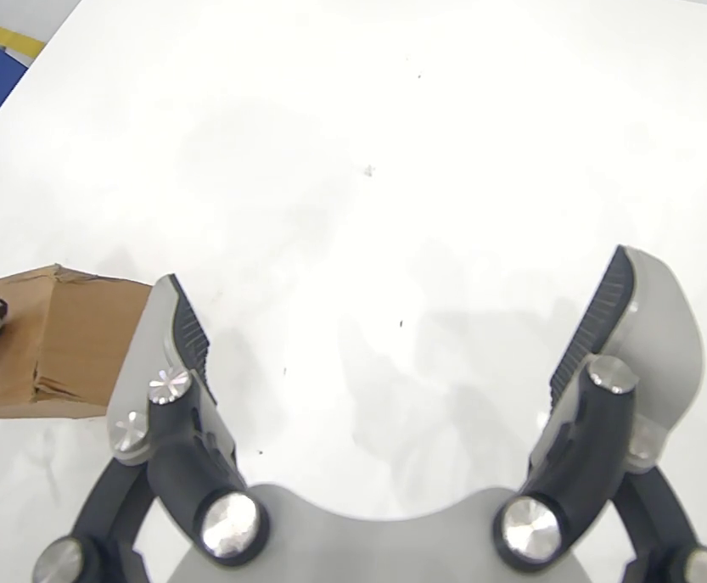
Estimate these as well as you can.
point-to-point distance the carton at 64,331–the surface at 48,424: 6 inches.
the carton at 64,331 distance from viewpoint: 9 inches.
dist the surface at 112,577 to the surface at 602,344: 4 inches.
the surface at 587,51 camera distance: 9 inches.
